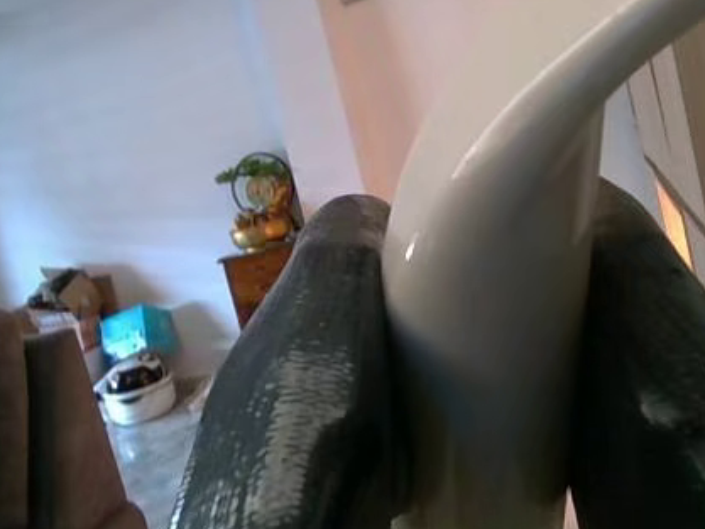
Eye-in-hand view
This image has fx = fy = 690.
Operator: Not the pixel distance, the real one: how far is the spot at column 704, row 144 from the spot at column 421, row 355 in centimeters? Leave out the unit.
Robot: 94.7
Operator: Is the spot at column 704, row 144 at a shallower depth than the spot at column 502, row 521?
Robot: No.
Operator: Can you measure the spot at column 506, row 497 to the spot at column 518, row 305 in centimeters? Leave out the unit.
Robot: 2.5
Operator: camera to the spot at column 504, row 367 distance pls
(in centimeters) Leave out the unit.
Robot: 6.6
